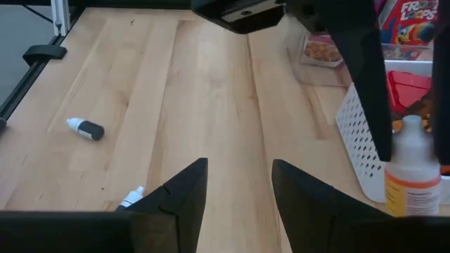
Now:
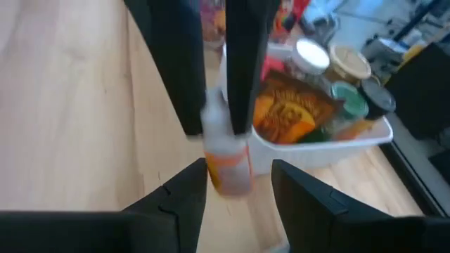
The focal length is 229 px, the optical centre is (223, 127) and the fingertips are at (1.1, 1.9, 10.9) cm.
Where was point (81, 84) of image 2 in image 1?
[219, 105]
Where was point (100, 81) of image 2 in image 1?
[233, 101]
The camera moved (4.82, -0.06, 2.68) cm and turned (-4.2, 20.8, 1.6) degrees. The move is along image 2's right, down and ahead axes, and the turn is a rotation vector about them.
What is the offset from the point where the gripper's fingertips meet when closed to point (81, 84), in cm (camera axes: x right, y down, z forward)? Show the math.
In image 1: (219, 105)
Lens distortion: small
Corrected for the turn = (219, 105) rotated by (4.2, -20.8, -1.6) degrees = (130, 87)
Disparity in x = 130 - 81 = 49 px
Pixels from centre = 130 - 223 = -93 px
Depth = (focal length * move right - pixels from centre * move ahead) / disparity = (229 * 4.82 - (-93) * 2.68) / 49 = (1103.78 - (-249.24)) / 49 = 1353.02 / 49 = 27.6 cm
Right of the camera = (x - centre x) * depth / focal length = (81 - 223) * 27.6 / 229 = -17.1 cm
Down from the camera = (y - centre y) * depth / focal length = (84 - 127) * 27.6 / 229 = -5.2 cm
From the fingertips = (right, down, depth) - fingertips = (-17.1, -5.2, 27.6) - (1.1, 1.9, 10.9) = (-18.2, -7.1, 16.7) cm
Is that point where the fingertips would close? no
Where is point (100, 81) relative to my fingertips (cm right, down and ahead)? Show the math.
In image 1: (233, 101)
Lens distortion: small
Corrected for the turn = (233, 101) rotated by (4.2, -20.8, -1.6) degrees = (146, 83)
Disparity in x = 146 - 100 = 46 px
Pixels from centre = 146 - 223 = -77 px
Depth = (focal length * move right - pixels from centre * move ahead) / disparity = (229 * 4.82 - (-77) * 2.68) / 46 = (1103.78 - (-206.36)) / 46 = 1310.14 / 46 = 28.5 cm
Right of the camera: about -15.4 cm
Down from the camera: about -5.9 cm
From the fingertips = (right, down, depth) - fingertips = (-15.4, -5.9, 28.5) - (1.1, 1.9, 10.9) = (-16.5, -7.8, 17.6) cm
Is that point where the fingertips would close? no
